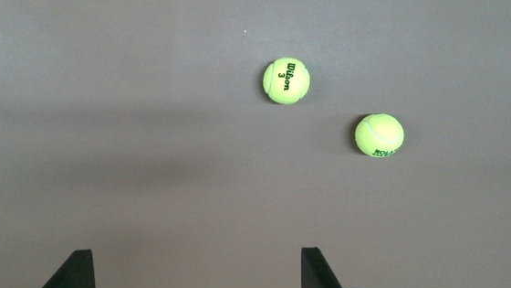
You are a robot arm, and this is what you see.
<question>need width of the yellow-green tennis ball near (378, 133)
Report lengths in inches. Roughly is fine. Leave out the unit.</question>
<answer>3</answer>
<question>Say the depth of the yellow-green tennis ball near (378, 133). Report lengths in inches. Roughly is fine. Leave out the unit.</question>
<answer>20</answer>
